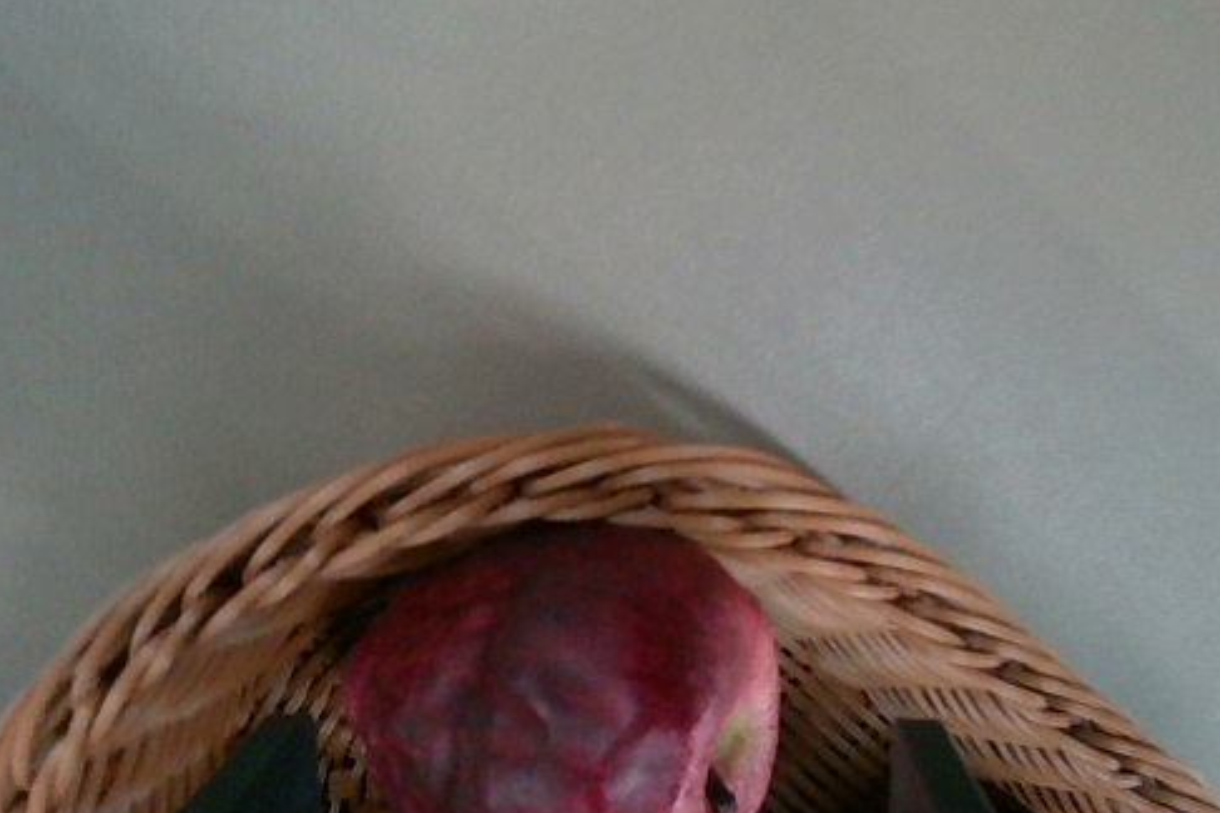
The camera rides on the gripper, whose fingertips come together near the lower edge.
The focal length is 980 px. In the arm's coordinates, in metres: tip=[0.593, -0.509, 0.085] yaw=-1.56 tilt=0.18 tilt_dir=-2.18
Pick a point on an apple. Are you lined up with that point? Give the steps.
Apple: at (571, 728)
Where the gripper would land: (604, 774)
Gap right in the picture: about -0.006 m
Gap up in the picture: about 0.012 m
Picture right, in the arm's axes = (cos(yaw), sin(yaw)) = (cos(-1.56), sin(-1.56)) = (0.011, -1.000)
Picture up, in the arm's axes = (-sin(yaw), cos(yaw)) = (1.000, 0.011)
Move = gap right * picture right + gap up * picture up = -0.006 * (0.011, -1.000) + 0.012 * (1.000, 0.011) = (0.012, 0.006) m
Target = tip + move = (0.593, -0.509) + (0.012, 0.006) = (0.605, -0.503) m
Length of the move = sqrt(0.012^2 + 0.006^2) = 0.013 m
Lined up (within 0.02 m)? 0.013 < 0.02, so yes
